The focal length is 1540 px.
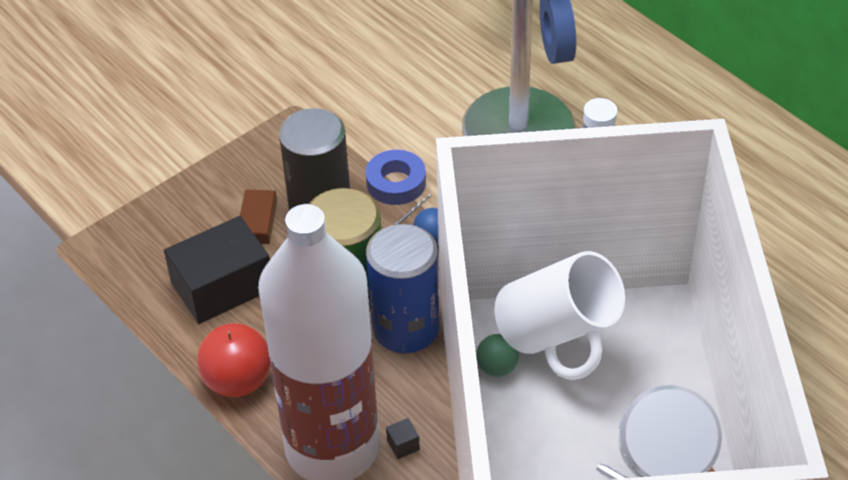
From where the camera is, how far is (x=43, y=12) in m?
1.85

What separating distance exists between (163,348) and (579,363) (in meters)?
0.41

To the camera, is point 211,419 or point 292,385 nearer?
point 292,385

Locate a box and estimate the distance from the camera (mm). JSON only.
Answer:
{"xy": [217, 268], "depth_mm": 1502}

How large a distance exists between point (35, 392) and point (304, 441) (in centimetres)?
132.9

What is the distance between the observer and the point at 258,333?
4.762ft

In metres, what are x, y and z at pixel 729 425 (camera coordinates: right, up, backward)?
(0.277, -0.168, -1.399)

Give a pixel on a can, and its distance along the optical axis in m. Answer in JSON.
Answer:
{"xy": [403, 288], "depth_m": 1.416}

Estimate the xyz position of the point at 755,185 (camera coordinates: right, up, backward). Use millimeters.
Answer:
(351, 58, -1633)

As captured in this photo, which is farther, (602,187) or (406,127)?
(406,127)

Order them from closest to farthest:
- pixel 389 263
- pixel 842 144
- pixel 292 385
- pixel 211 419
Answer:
pixel 292 385, pixel 389 263, pixel 842 144, pixel 211 419

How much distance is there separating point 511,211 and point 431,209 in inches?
5.80

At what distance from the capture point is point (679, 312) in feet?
4.98

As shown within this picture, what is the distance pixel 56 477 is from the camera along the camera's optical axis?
2453 millimetres

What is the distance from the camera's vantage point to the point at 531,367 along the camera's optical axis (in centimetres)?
147.7

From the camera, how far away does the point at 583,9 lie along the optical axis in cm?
182.8

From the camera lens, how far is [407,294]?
142.3 centimetres

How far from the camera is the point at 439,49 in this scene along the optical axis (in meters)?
1.79

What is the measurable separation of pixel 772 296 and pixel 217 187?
2.134 feet
